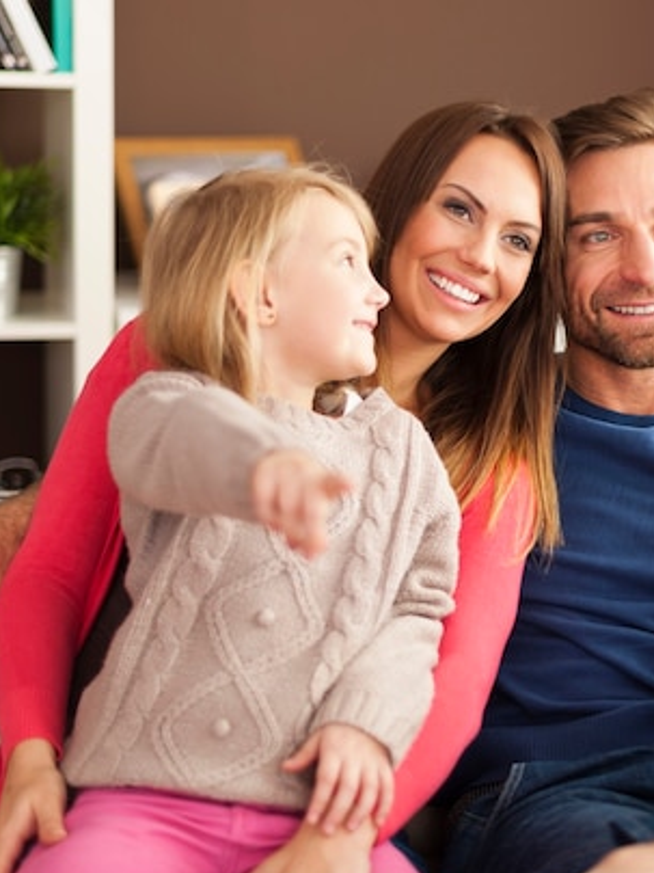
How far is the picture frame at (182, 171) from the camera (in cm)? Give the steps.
Opposite edges: (129, 242), (298, 141)
True span ~ 33.2 cm
Span in the image = sqrt((298 - 129)**2 + (242 - 141)**2) = 197 px
Focal length ~ 1900 px
Distance from the camera = focal length * true span / span in the image = 1900 * 33.2 / 197 = 320.2 cm
